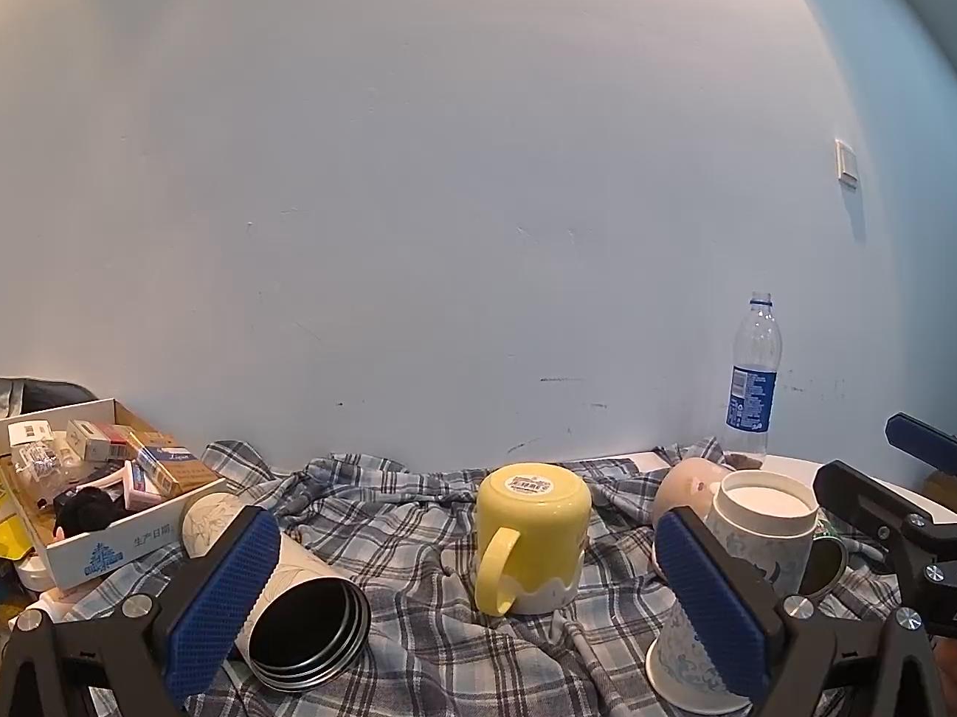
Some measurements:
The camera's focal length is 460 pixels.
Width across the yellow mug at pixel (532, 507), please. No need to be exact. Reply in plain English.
roughly 8 cm
